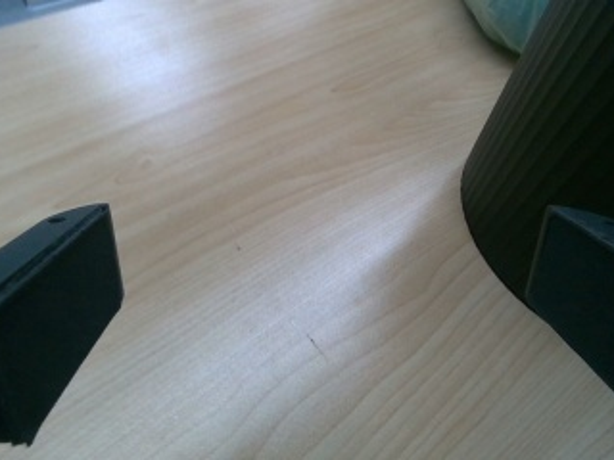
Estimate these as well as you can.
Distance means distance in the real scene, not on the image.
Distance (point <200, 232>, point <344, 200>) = 0.096 m.
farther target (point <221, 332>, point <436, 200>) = Point <436, 200>.
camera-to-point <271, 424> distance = 0.201 m.
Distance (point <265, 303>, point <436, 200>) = 0.138 m.
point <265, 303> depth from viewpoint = 0.234 m.
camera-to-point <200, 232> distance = 0.255 m.
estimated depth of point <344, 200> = 0.278 m.
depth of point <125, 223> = 0.253 m.
